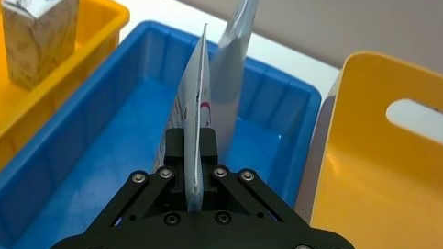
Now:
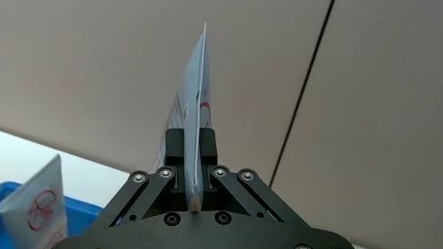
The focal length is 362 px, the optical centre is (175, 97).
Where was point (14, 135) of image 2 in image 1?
out of view
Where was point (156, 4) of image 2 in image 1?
out of view
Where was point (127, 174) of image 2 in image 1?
[267, 40]
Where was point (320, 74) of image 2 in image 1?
out of view
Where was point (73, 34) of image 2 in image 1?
out of view
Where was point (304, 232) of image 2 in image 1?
on the gripper
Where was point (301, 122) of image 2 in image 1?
out of view
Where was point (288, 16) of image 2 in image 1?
out of view
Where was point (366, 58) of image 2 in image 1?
out of view
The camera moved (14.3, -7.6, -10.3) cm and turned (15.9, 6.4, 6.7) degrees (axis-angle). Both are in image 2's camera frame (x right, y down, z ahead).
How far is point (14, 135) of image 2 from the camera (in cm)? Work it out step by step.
Match in image 1: out of view, so can't triangulate
Estimated depth ≈ 62.7 cm
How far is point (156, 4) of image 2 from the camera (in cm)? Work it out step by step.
Match in image 1: out of view, so can't triangulate
Estimated depth ≈ 42.6 cm
